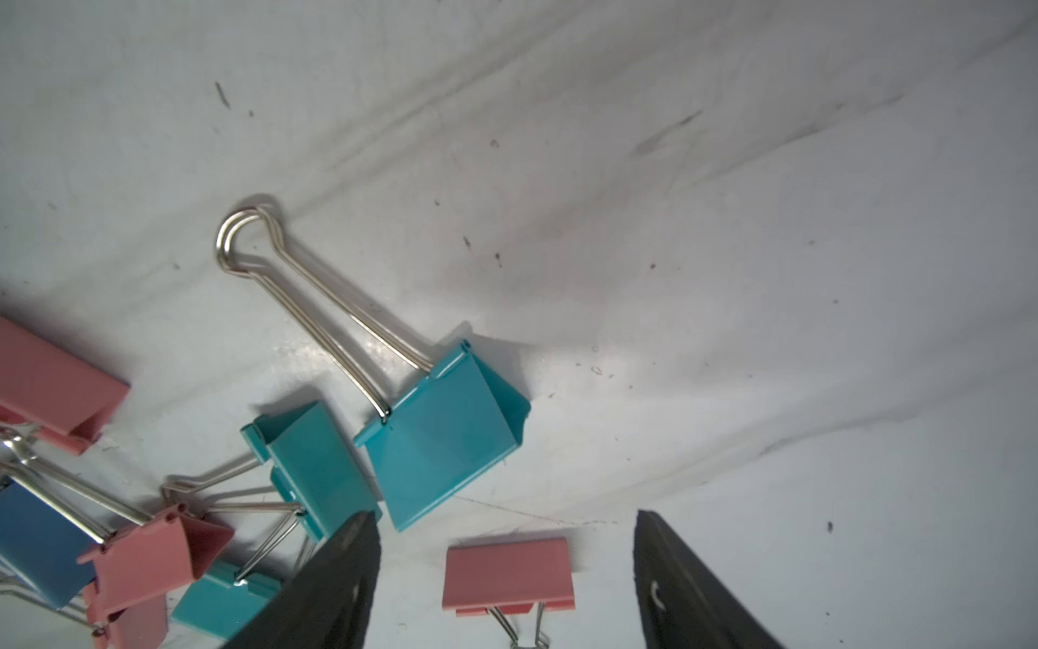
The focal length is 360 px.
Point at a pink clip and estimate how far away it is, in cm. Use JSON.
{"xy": [157, 557], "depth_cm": 12.8}
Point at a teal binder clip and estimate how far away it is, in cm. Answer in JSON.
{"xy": [448, 431], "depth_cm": 10.5}
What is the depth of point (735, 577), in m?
0.14
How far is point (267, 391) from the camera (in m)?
0.11
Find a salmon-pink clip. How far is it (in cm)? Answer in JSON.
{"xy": [503, 577], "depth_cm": 13.8}
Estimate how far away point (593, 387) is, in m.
0.11
